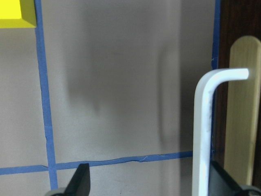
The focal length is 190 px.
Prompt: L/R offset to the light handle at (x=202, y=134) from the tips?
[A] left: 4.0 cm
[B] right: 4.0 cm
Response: [B]

